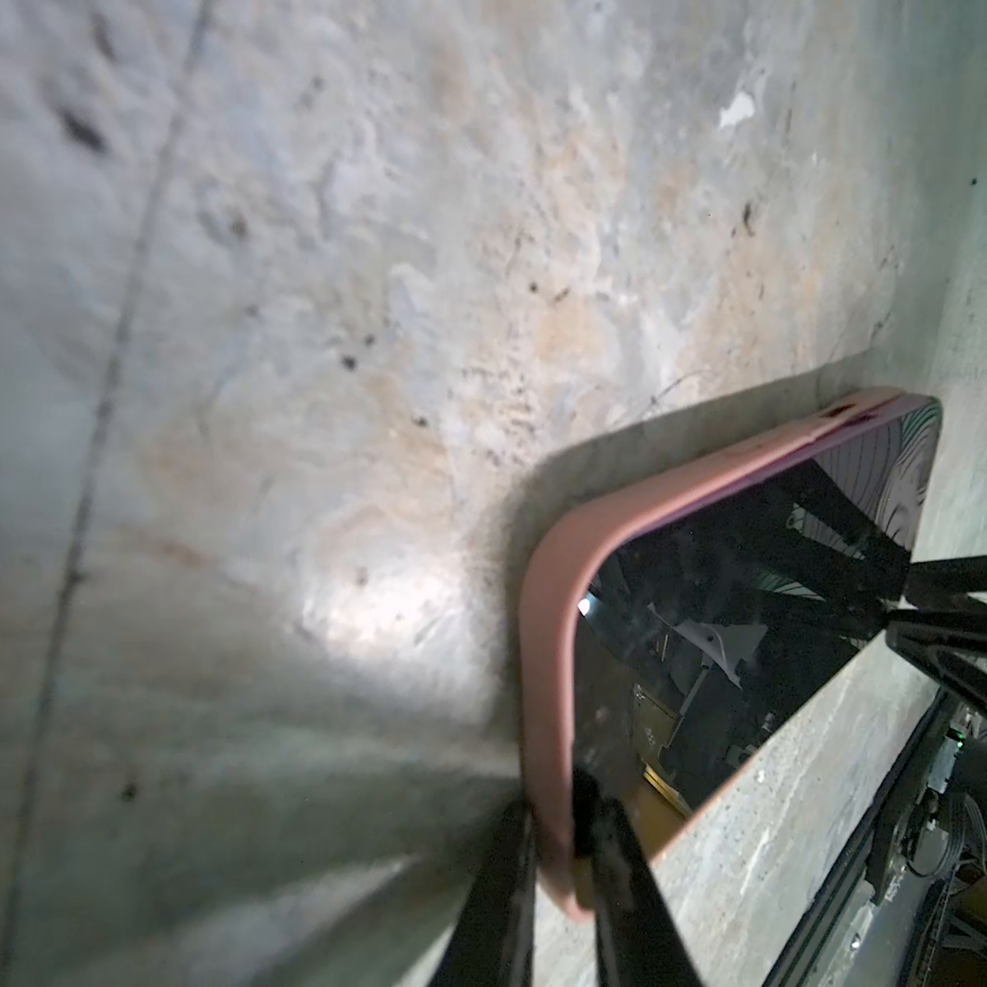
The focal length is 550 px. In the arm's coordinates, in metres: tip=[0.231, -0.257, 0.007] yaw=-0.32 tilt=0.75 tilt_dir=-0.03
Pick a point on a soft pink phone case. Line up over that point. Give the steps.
Soft pink phone case: at (552, 599)
Going straight down, the gripper lands at: (550, 829)
Gap right in the image: about -0.003 m
Gap up in the image: about 0.042 m
Image right, in the arm's axes = (cos(yaw), sin(yaw)) = (cos(-0.32), sin(-0.32)) = (0.949, -0.315)
Image up, in the arm's axes = (-sin(yaw), cos(yaw)) = (0.315, 0.949)
Move = gap right * image right + gap up * image up = -0.003 * (0.949, -0.315) + 0.042 * (0.315, 0.949) = (0.010, 0.041) m
Target = tip + move = (0.231, -0.257) + (0.010, 0.041) = (0.241, -0.216) m
Length of the move = sqrt(0.010^2 + 0.041^2) = 0.042 m
Lined up already (within 0.02 m)? 0.042 >= 0.02, so no
